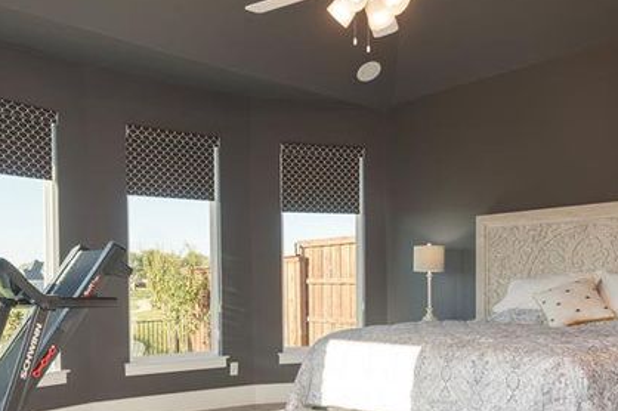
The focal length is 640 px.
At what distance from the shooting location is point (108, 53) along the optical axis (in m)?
4.89

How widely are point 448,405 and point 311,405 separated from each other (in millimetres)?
1091

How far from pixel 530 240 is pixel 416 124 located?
1691 millimetres

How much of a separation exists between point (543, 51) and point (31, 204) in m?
4.07

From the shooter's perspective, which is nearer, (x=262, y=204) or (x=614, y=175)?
(x=614, y=175)

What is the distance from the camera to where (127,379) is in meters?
5.02

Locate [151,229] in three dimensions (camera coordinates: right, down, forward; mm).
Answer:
(-1320, 223, 5377)

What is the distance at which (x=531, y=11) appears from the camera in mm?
4944

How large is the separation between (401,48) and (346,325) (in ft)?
8.46

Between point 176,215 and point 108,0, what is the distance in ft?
6.02

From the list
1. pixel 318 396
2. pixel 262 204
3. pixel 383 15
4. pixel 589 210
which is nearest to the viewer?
pixel 383 15

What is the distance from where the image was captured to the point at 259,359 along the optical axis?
18.6 ft

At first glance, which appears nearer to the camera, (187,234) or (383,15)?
(383,15)

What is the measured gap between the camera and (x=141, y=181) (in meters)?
5.31

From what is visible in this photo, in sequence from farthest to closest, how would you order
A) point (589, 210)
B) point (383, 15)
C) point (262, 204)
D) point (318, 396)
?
point (262, 204) > point (589, 210) > point (318, 396) > point (383, 15)

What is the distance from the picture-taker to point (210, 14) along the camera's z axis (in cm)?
477

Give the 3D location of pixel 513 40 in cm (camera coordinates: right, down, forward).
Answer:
(160, -126, 524)

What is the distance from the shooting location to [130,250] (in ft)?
17.2

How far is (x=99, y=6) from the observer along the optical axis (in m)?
4.37

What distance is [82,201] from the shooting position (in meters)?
4.95

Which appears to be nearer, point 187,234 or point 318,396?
point 318,396

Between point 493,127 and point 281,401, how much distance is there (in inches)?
119

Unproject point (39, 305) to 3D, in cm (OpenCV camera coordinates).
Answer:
(-141, 53, 330)
